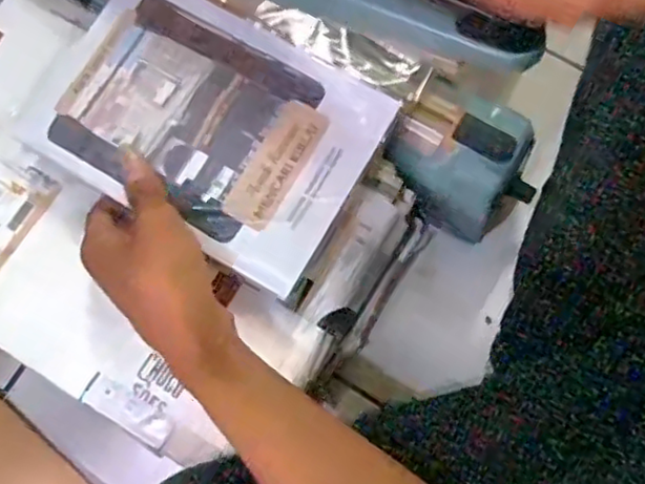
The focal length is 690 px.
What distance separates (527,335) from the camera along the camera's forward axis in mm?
456

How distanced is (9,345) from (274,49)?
24.9 centimetres

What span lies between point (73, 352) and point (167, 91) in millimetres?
173

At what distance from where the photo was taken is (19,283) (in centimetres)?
44.4

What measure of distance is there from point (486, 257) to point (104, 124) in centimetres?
28.3

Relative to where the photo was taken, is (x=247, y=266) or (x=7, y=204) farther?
(x=7, y=204)

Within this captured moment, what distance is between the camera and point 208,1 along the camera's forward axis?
1.429ft

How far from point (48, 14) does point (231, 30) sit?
0.470 ft

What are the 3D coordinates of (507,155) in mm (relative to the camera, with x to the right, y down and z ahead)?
(116, -54, 436)

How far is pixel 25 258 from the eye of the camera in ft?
1.469

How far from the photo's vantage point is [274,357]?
1.387ft

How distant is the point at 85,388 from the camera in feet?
1.404

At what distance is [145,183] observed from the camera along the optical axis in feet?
1.357

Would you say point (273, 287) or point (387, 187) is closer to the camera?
point (273, 287)

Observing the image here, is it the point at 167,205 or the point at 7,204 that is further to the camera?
the point at 7,204

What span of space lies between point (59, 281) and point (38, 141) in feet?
0.296

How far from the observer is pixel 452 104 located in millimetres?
441

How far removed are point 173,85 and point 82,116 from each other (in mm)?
60

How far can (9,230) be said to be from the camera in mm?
450

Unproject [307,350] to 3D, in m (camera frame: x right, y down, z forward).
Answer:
(-0.009, 0.066, 0.428)

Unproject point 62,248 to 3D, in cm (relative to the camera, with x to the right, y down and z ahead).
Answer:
(-16.8, 0.4, 44.7)
